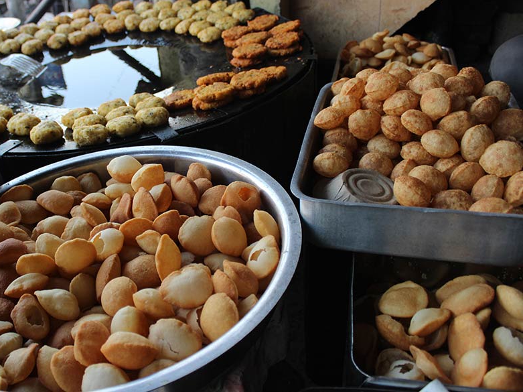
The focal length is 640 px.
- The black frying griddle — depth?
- 1.38 metres
